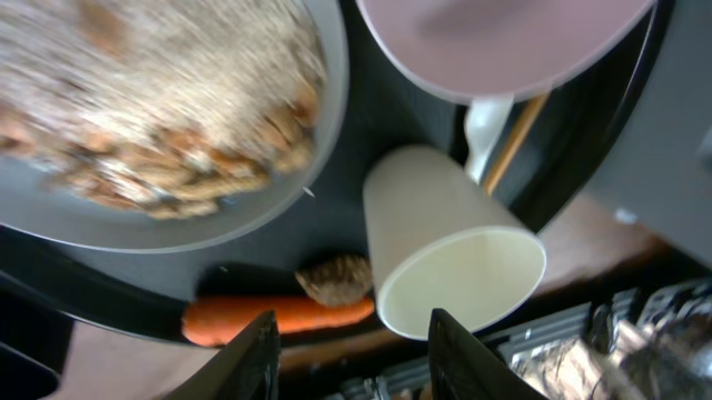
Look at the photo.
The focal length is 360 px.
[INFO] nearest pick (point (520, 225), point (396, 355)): Point (520, 225).
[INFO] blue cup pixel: Blue cup not visible.
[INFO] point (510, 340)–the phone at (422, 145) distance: No phone in this image.
